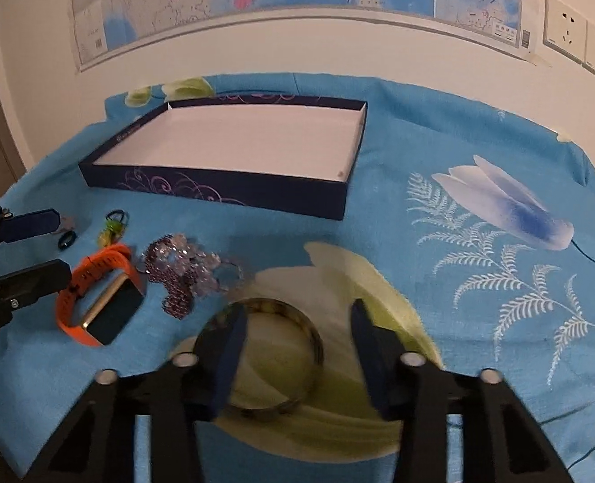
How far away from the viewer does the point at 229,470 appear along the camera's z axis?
0.083 meters

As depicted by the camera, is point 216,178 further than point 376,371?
Yes

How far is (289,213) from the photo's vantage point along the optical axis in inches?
7.73

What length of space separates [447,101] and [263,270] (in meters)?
0.347

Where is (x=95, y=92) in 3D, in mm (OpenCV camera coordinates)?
(-511, -378, 472)

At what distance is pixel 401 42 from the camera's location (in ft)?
0.935

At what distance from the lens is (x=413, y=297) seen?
0.141 metres

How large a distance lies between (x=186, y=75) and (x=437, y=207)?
1.544 feet

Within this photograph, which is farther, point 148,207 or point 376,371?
point 148,207

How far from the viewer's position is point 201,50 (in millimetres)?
366

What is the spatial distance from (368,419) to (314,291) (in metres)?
0.074

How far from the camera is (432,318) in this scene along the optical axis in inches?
5.14

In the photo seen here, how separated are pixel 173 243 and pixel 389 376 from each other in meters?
0.155

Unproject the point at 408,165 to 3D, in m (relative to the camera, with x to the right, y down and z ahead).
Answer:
(0.105, -0.072, 0.237)

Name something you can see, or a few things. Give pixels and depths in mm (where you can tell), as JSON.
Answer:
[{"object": "green pendant", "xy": [113, 229], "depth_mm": 184}, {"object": "orange watch", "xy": [95, 303], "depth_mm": 118}, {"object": "purple bead bracelet", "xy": [184, 272]}, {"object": "black ring", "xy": [66, 241]}, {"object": "bangle", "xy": [278, 356]}]

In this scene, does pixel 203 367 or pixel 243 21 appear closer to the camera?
pixel 203 367

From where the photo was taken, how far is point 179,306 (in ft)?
0.466

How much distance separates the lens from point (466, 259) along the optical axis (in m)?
0.158
